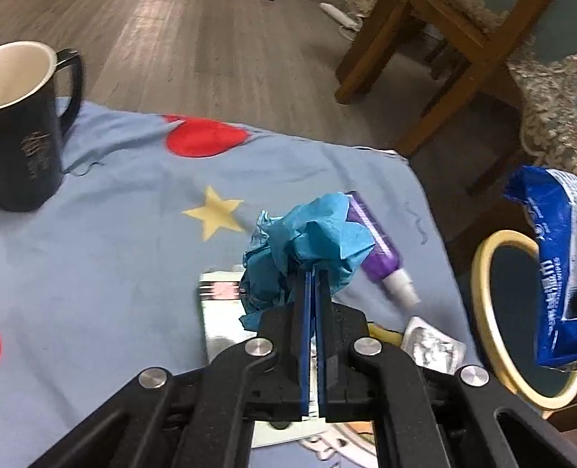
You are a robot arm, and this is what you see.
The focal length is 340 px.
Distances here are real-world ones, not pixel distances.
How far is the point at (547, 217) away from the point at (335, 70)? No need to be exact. Taking depth into account, the point at (547, 217) and the point at (335, 70) are 40 in apart.
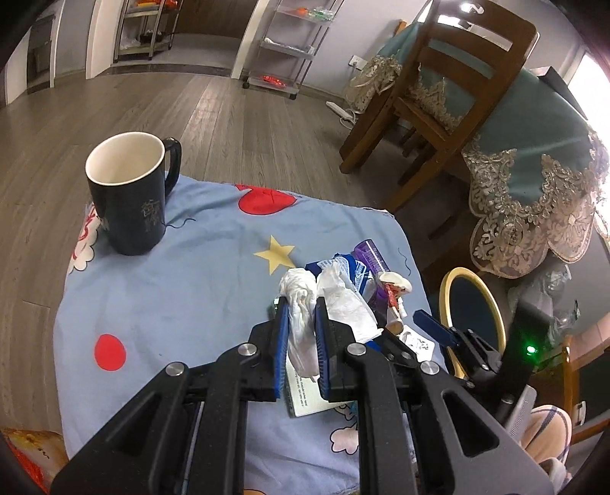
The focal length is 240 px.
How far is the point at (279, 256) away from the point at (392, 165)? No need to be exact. Taking depth into account, the point at (279, 256) and the point at (392, 165) are 47 in apart.
